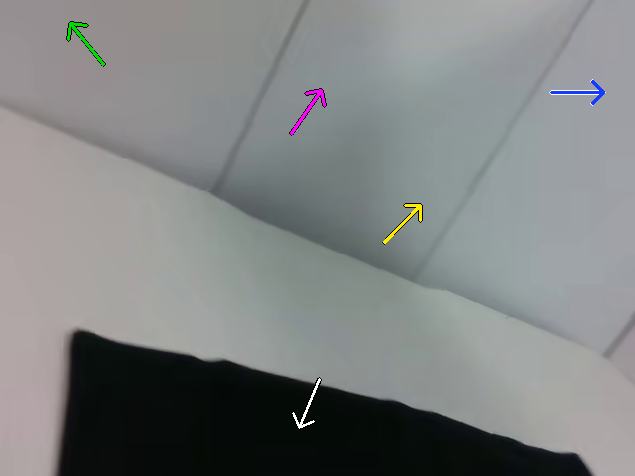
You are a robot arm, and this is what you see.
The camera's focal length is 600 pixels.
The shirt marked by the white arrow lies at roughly 17.8 inches from the camera.
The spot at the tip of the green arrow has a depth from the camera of 26.8 inches.
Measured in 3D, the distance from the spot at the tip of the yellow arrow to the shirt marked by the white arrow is 20.0 inches.
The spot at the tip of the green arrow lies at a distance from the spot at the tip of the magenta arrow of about 11.9 inches.
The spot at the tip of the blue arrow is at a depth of 33.9 inches.
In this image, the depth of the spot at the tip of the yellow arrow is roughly 35.1 inches.
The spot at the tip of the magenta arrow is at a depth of 30.7 inches.
